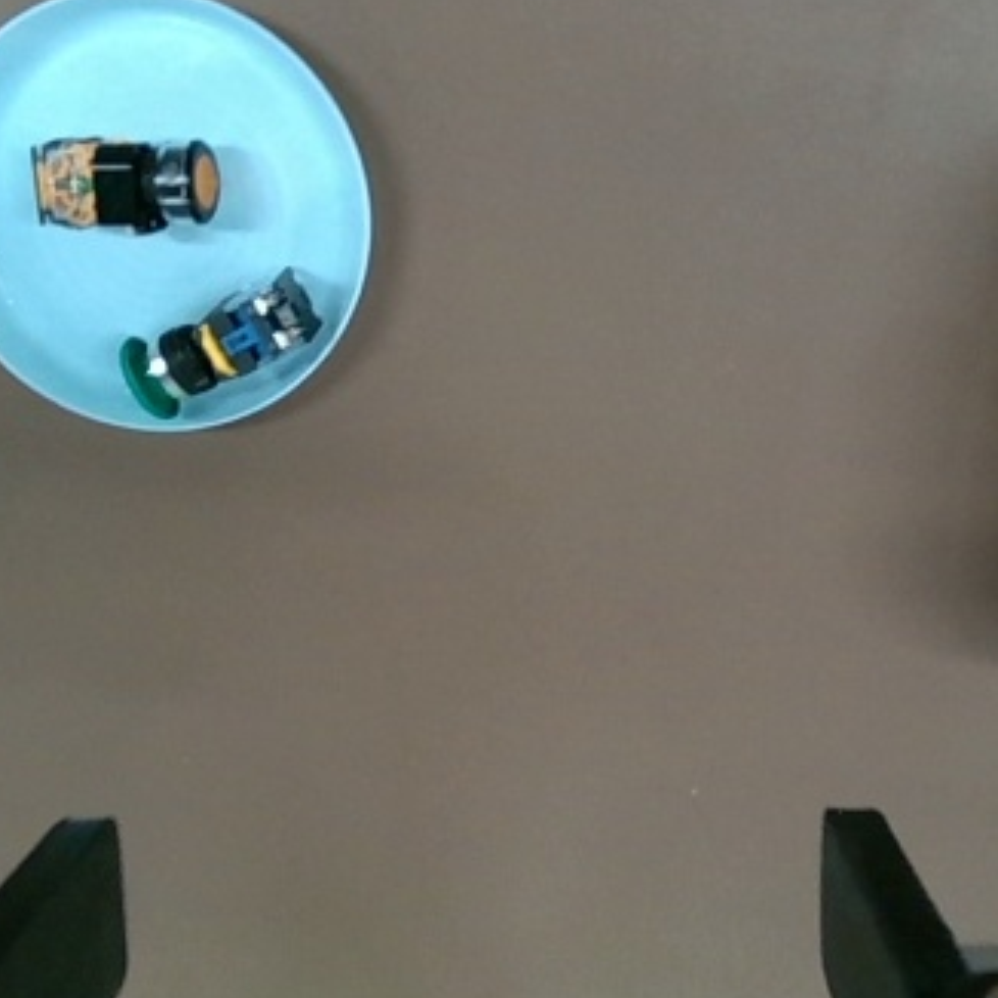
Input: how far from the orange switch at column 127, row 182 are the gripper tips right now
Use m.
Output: 0.377 m
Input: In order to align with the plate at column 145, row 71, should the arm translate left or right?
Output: left
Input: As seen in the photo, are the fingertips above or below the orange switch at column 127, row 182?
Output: below
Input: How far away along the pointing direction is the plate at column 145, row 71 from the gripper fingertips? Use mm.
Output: 344 mm
